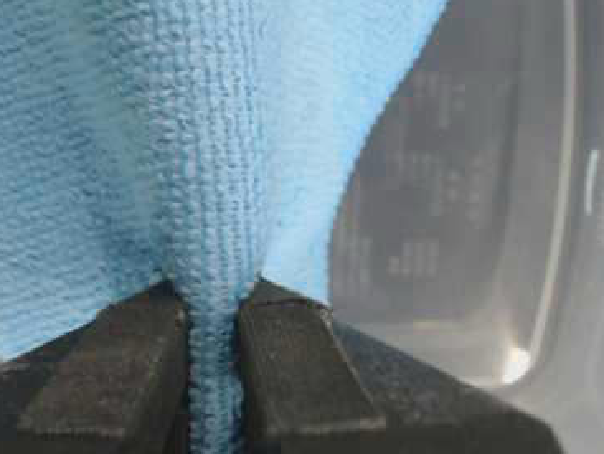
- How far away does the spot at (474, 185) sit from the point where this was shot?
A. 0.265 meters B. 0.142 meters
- A
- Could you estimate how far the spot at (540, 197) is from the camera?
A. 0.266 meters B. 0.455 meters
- A
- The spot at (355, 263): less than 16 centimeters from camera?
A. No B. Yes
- A
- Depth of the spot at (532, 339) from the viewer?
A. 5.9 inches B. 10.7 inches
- B
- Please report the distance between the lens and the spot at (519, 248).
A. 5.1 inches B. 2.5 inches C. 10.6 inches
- C
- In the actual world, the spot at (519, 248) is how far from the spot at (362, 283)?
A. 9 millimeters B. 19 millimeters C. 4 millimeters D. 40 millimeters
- D
